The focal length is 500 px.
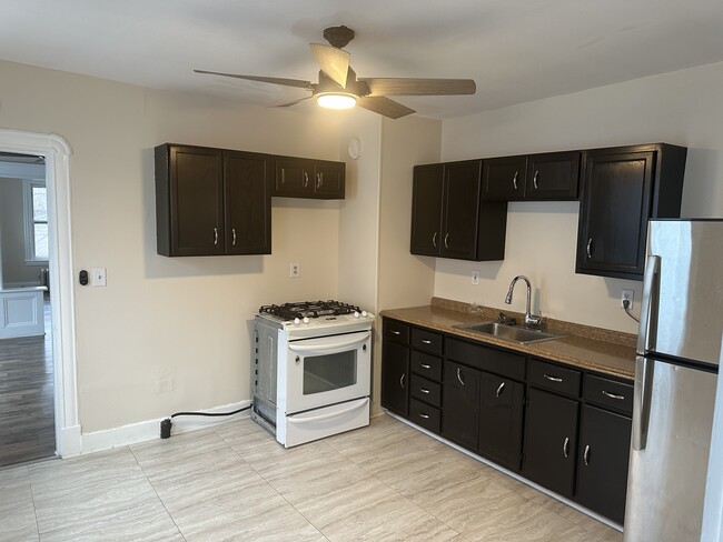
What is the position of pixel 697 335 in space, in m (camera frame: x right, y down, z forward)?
(1.40, 0.27, 2.07)

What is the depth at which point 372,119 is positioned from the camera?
13.3ft

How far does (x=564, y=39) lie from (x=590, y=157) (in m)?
0.82

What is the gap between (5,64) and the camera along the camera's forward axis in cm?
300

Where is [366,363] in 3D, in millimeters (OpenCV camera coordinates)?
(40, 740, 3971)

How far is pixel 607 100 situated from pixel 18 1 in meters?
3.24

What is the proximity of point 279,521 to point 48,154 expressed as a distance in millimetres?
2669

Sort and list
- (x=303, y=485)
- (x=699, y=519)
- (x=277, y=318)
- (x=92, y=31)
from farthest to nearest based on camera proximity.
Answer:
(x=277, y=318) > (x=303, y=485) > (x=92, y=31) > (x=699, y=519)

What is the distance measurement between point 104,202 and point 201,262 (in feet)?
2.60

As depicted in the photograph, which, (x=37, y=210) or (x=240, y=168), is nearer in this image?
(x=240, y=168)

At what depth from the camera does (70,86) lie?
10.6 feet

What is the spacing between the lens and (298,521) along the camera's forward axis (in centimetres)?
276

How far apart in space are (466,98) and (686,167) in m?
1.47

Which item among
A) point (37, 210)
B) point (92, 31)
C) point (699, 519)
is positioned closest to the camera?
point (699, 519)

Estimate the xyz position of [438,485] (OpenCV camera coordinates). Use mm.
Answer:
(492, 1368, 3168)

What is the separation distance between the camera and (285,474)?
3264 mm

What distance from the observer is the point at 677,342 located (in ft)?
6.98

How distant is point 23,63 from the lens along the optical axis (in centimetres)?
305

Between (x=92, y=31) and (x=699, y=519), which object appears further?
(x=92, y=31)

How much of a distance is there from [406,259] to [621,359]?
1914 millimetres

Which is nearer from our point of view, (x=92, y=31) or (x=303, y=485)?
(x=92, y=31)

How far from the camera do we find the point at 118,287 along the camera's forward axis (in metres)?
3.49

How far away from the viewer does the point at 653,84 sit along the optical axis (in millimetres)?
2986
